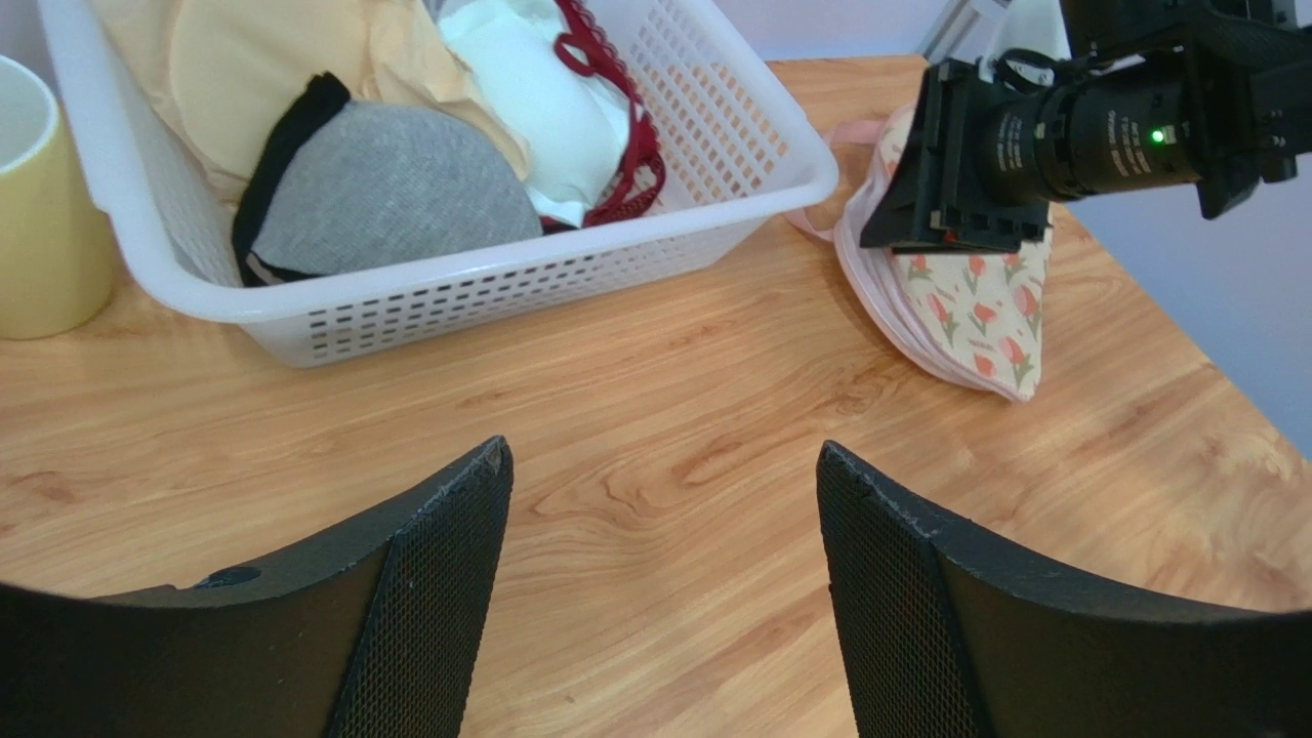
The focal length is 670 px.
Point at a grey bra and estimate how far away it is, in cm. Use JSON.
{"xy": [385, 186], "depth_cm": 31.8}
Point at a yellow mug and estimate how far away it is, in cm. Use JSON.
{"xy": [38, 201], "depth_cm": 24.9}
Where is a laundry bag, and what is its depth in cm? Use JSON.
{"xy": [971, 309], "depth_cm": 47.7}
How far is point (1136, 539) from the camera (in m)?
0.456
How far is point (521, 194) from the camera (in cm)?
36.6
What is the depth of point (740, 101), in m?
0.428
